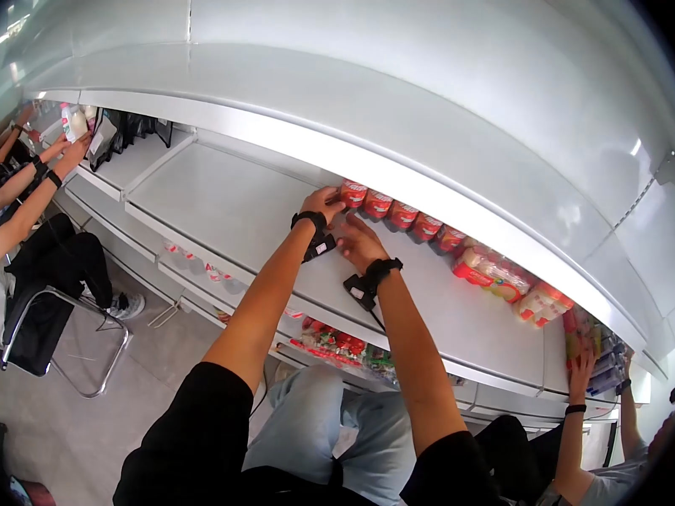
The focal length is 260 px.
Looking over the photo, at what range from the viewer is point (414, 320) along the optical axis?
37.7 centimetres

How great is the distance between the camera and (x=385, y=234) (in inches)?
24.42

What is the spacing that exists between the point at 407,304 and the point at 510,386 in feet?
1.26

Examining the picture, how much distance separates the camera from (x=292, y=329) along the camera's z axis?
28.43 inches

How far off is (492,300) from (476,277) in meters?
0.09

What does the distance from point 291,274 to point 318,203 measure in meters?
0.20

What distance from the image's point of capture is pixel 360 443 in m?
0.55

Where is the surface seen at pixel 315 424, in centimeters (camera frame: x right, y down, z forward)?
(-4.2, 38.3, 48.5)

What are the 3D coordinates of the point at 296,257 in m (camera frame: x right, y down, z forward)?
(-0.067, 0.008, 0.413)

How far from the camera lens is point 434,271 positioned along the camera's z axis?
599 millimetres

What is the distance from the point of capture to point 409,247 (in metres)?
0.62

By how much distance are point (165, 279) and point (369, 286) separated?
94.7 cm

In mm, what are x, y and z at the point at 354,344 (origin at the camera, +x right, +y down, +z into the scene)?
(44, 230, 624)

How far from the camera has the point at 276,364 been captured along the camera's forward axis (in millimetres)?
1042

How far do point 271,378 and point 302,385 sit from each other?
0.58 metres

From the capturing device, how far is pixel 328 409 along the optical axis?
1.697 ft

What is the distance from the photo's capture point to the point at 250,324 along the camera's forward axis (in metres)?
0.30
